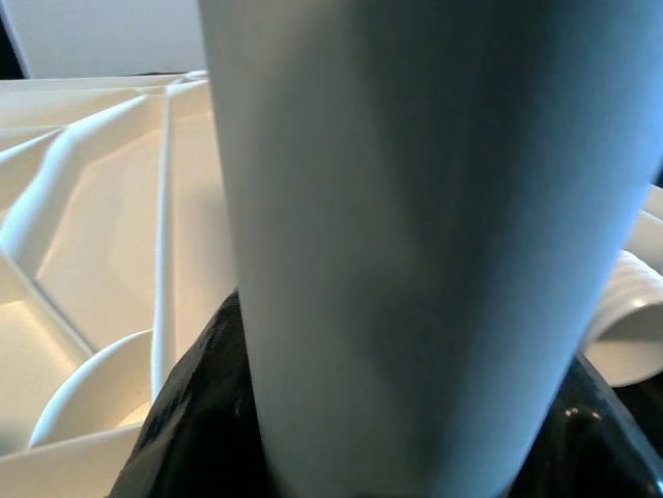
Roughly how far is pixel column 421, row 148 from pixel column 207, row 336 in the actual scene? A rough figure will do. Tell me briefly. I get 0.05 m.
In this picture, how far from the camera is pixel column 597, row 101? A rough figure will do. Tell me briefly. Its depth is about 0.04 m.
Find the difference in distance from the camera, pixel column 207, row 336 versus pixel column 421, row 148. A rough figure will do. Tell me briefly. 0.02 m, approximately.
